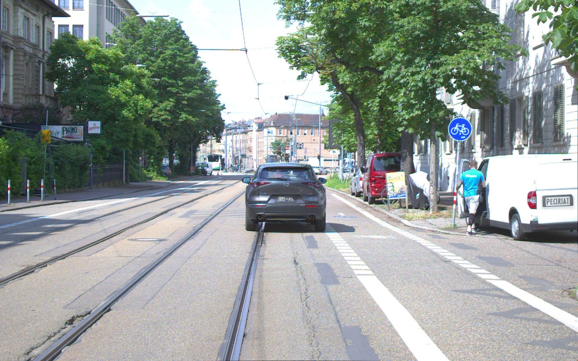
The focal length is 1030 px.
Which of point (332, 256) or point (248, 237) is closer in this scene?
point (332, 256)

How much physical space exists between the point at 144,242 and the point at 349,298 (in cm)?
836

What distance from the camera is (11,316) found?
1005 cm

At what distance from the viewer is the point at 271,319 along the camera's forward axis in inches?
397

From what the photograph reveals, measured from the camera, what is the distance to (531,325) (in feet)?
32.5

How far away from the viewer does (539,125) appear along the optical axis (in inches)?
1386

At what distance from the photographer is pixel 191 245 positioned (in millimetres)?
18753

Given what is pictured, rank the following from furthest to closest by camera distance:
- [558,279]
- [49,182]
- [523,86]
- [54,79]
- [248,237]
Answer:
[54,79] → [49,182] → [523,86] → [248,237] → [558,279]

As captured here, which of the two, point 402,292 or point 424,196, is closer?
point 402,292

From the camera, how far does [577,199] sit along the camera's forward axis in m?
21.8

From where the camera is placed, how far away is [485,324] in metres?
9.90

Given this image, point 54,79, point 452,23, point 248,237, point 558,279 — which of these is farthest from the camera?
point 54,79

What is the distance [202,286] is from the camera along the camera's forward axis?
12585mm

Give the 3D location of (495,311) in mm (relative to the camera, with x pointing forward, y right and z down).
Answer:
(10870, 2202, 1410)

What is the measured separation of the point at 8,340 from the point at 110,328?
1.07 m

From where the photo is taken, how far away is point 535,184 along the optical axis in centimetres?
2222

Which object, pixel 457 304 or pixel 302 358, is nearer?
pixel 302 358

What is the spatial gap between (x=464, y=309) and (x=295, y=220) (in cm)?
1200

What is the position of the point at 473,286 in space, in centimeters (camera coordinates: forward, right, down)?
(1308, 237, 138)

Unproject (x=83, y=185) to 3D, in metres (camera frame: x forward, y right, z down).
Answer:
(57.14, -11.25, 0.46)

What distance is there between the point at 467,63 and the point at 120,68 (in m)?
44.7

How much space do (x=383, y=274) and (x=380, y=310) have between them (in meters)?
3.47

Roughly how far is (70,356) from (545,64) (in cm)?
2874
